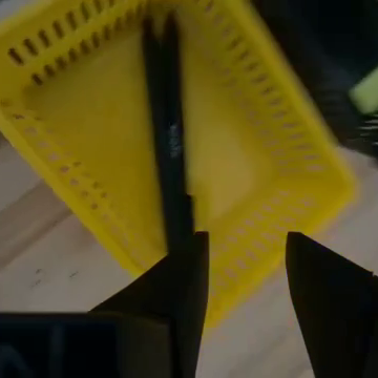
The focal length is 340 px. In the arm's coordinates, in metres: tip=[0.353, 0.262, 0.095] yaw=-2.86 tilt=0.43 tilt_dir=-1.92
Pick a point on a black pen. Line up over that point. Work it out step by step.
Black pen: at (166, 126)
Going straight down, the gripper lands at: (198, 223)
Offset right in the picture ~ -0.019 m
Offset up in the picture ~ 0.056 m
Picture right, in the arm's axes = (cos(yaw), sin(yaw)) = (cos(-2.86), sin(-2.86)) = (-0.961, -0.278)
Picture up, in the arm's axes = (-sin(yaw), cos(yaw)) = (0.278, -0.961)
Move = offset right * picture right + offset up * picture up = -0.019 * (-0.961, -0.278) + 0.056 * (0.278, -0.961) = (0.034, -0.049) m
New position = tip + move = (0.353, 0.262) + (0.034, -0.049) = (0.387, 0.213) m
Length of the move = sqrt(0.034**2 + (-0.049)**2) = 0.060 m
Already lined up (within 0.02 m)? 0.060 >= 0.02, so no
